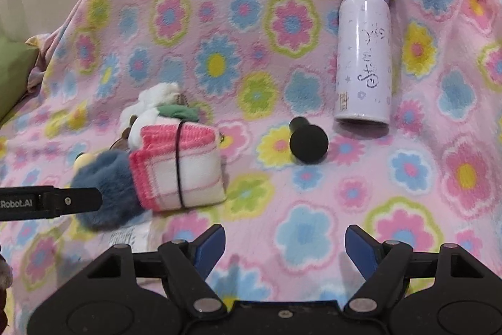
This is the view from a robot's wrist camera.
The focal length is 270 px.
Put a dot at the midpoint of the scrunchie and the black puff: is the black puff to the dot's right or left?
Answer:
Right
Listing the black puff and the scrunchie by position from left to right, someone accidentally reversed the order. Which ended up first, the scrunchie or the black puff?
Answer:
The black puff
